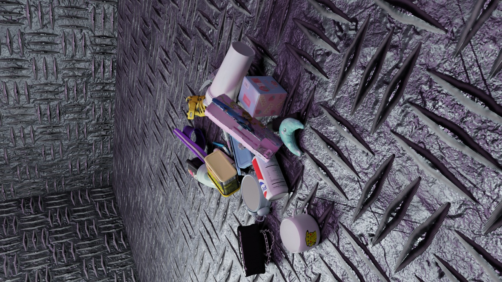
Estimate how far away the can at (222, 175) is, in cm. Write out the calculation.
Opposite edges: (210, 153), (237, 191)
True size ≈ 16.0 cm
Size in the image = √((237 - 210)² + (191 - 153)²) = 47 px
Focal length ≈ 360 px
Depth = focal length · true size / size in the image = 360 · 16.0 / 47 = 122.6 cm
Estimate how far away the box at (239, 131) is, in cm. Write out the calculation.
Opposite edges: (211, 102), (275, 153)
True size ≈ 22.7 cm
Size in the image = √((275 - 211)² + (153 - 102)²) = 82 px
Depth = focal length · true size / size in the image = 360 · 22.7 / 82 = 99.7 cm
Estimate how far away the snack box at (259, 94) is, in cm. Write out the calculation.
Opposite edges: (238, 96), (286, 96)
True size ≈ 13.5 cm
Size in the image = 286 - 238 = 48 px
Depth = focal length · true size / size in the image = 360 · 13.5 / 48 = 101.2 cm
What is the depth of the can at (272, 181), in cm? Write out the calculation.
Opposite edges: (256, 156), (273, 201)
True size ≈ 13.8 cm
Size in the image = √((273 - 256)² + (201 - 156)²) = 48 px
Depth = focal length · true size / size in the image = 360 · 13.8 / 48 = 103.5 cm
